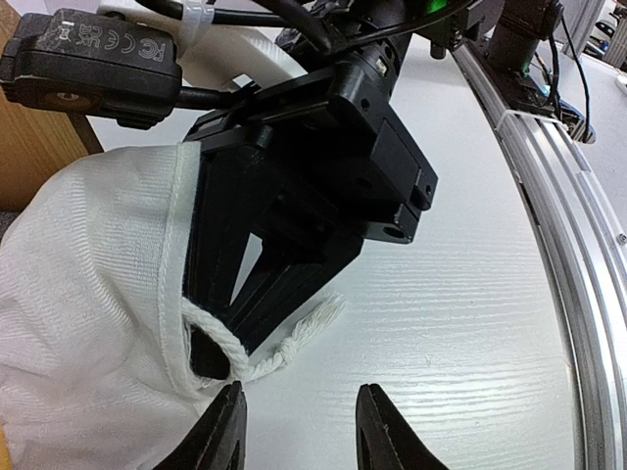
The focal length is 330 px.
distance from camera to the surface at (x=396, y=297)?
A: 20.4 cm
B: 40.7 cm
Answer:
A
Depth of the surface at (x=386, y=299) from the viewer?
A: 20.3 cm
B: 4.9 cm
C: 9.9 cm
Answer:
A
How far does the camera sit from the surface at (x=334, y=454)?
A: 23.2 cm
B: 15.1 cm
C: 35.8 cm
D: 9.8 cm
Answer:
B
Tell me the distance between the surface at (x=396, y=297) and the surface at (x=334, y=454).
A: 10.3 cm
B: 4.8 cm
Answer:
A
From the camera's point of view, is the surface at (x=475, y=395) or the surface at (x=47, y=226) farther away?
A: the surface at (x=475, y=395)
B: the surface at (x=47, y=226)
Answer:
A
How far is the surface at (x=371, y=320) from me, looking through this camera?
A: 41.6 cm
B: 19.5 cm
C: 9.1 cm
D: 4.3 cm
Answer:
B
What's the depth to the surface at (x=344, y=258)?
A: 63.2 cm
B: 13.3 cm
C: 6.1 cm
D: 29.0 cm
Answer:
B
